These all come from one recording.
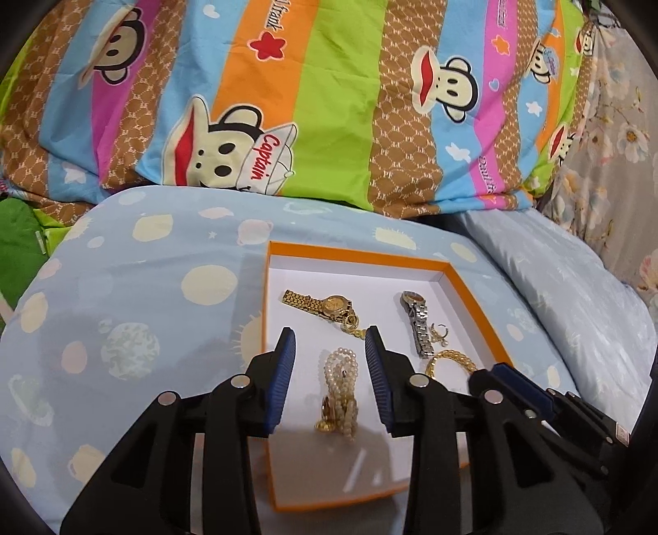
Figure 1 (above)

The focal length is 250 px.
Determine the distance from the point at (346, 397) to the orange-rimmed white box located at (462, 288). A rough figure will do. roughly 18 centimetres
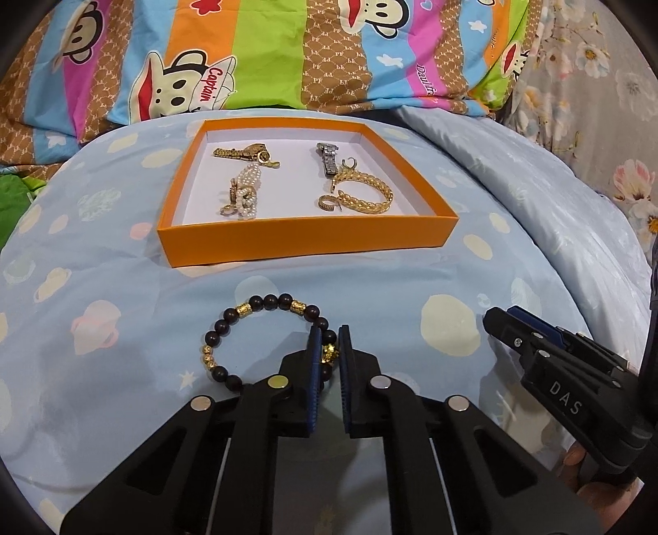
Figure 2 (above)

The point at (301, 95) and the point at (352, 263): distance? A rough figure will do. Around 40 centimetres, point to point.
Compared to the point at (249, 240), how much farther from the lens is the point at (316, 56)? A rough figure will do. It's 26 centimetres deeper.
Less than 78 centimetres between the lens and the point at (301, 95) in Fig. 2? Yes
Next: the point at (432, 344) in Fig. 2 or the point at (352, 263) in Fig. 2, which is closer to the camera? The point at (432, 344) in Fig. 2 is nearer.
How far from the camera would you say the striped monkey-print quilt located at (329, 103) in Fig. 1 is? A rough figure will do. I'd estimate 37 centimetres.
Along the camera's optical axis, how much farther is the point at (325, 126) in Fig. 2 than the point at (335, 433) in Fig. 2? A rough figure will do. Approximately 19 centimetres.
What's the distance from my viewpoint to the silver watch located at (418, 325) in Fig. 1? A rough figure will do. About 22 centimetres from the camera.
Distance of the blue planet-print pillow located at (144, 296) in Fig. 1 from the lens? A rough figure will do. The camera is 17 centimetres from the blue planet-print pillow located at (144, 296) in Fig. 1.
